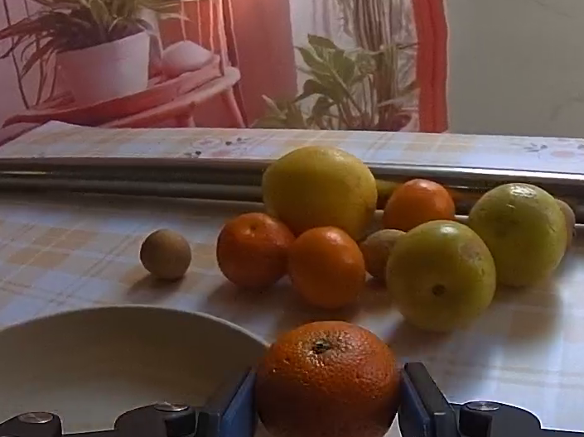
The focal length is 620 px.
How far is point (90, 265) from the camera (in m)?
0.35
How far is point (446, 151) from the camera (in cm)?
45.0
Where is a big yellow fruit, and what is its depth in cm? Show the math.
Pixel: (312, 187)
Edges: (263, 186), (376, 196)
Apparent size = √((376 - 263)² + (196 - 186)²) = 113 px
Physical size ≈ 5.9 cm
Depth = focal length · physical size / apparent size = 620 · 5.9 / 113 = 32.4 cm
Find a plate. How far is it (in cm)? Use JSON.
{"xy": [87, 366], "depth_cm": 24.5}
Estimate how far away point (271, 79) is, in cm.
99.8
